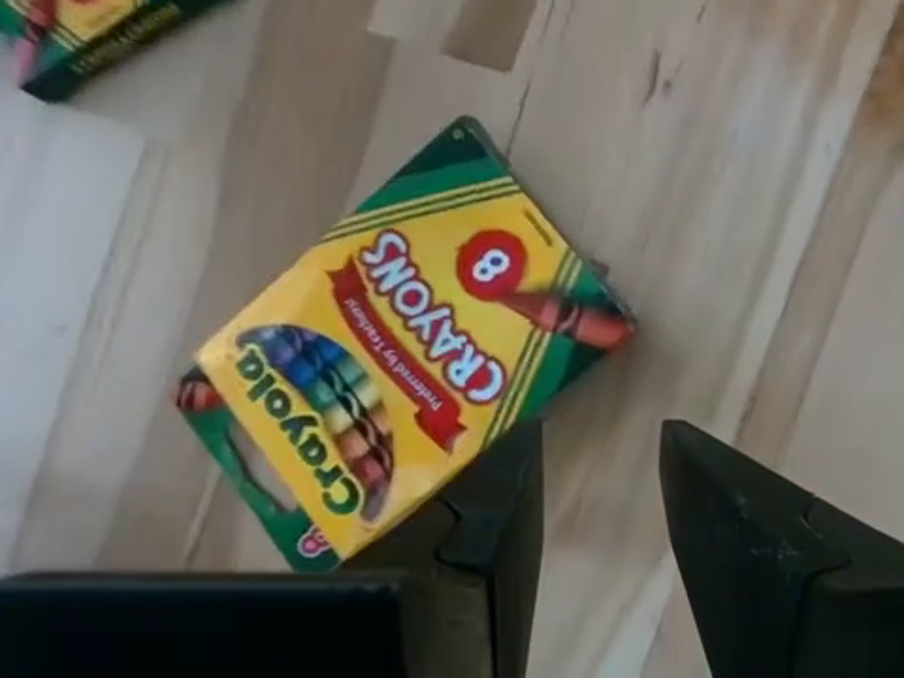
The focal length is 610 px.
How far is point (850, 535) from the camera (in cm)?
6.3
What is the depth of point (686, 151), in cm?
15.8
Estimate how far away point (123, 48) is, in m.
0.176
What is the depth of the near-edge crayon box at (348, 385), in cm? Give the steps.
True size ≈ 11.2 cm
Endpoints: (230, 481), (549, 225)
Apparent size = √((549 - 230)² + (481 - 225)²) = 409 px
Depth = focal length · true size / apparent size = 610 · 11.2 / 409 = 16.7 cm
